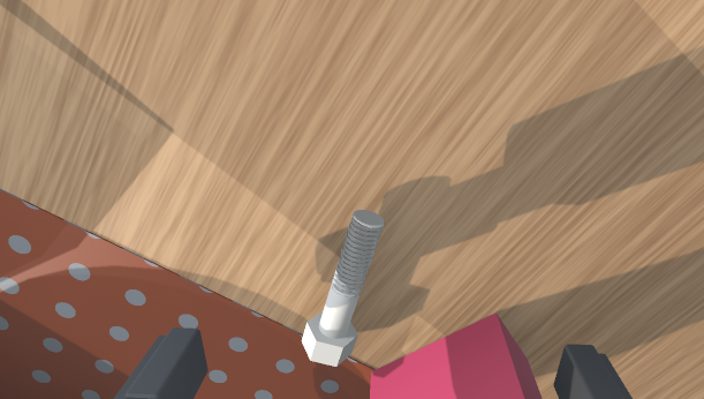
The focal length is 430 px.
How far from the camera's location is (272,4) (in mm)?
92

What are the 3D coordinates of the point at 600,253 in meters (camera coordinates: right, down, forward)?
(0.065, 0.014, 0.107)

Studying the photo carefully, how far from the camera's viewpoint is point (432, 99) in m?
0.096

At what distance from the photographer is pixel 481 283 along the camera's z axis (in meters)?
0.114

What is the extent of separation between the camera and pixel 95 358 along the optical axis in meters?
0.136

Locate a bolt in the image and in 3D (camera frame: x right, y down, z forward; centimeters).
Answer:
(343,293), at (-0.1, 2.4, 10.7)

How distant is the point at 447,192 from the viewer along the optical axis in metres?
0.104

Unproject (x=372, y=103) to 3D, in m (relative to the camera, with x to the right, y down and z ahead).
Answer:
(0.005, -0.021, 0.097)

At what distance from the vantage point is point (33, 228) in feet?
0.388

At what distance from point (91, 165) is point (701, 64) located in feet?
0.455

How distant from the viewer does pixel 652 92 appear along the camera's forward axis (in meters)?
0.091

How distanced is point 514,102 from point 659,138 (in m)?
0.035

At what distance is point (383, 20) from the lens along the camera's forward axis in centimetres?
9.1

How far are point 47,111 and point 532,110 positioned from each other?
109 mm
